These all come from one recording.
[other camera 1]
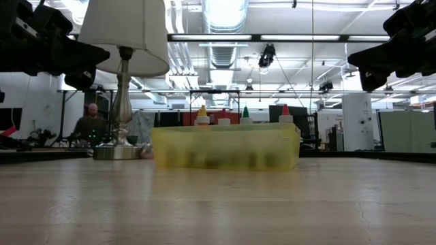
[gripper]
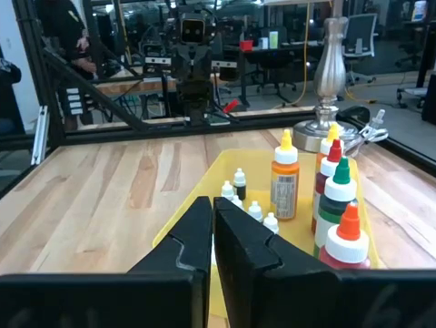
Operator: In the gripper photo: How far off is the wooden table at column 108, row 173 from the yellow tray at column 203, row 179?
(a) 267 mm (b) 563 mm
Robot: a
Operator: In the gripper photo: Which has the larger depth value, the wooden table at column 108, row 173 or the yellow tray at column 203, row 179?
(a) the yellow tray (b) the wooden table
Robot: b
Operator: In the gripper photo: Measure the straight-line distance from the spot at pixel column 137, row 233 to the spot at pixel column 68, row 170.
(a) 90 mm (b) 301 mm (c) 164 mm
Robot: b
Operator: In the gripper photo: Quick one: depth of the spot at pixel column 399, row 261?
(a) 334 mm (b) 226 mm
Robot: a
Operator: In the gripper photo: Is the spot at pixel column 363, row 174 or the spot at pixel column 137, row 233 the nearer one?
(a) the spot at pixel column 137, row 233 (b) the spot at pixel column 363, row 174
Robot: a
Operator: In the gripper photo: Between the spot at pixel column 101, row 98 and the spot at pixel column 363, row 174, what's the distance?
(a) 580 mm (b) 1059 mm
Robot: a
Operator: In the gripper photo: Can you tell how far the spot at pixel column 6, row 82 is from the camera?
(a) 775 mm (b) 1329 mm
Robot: a
